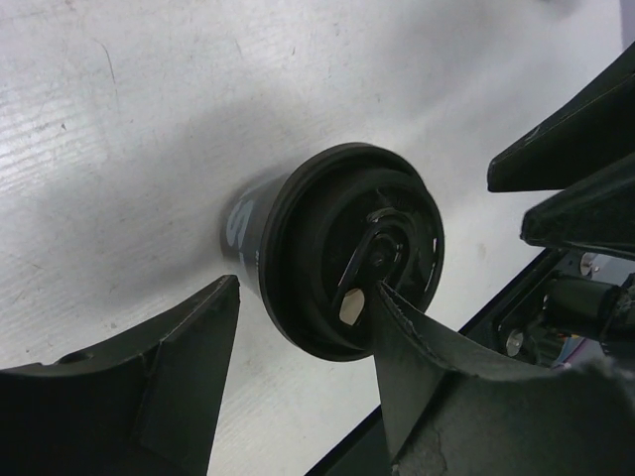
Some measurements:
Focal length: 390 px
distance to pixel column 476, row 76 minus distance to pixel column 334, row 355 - 6.8 inches
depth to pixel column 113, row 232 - 7.7 inches
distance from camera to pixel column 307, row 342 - 6.0 inches
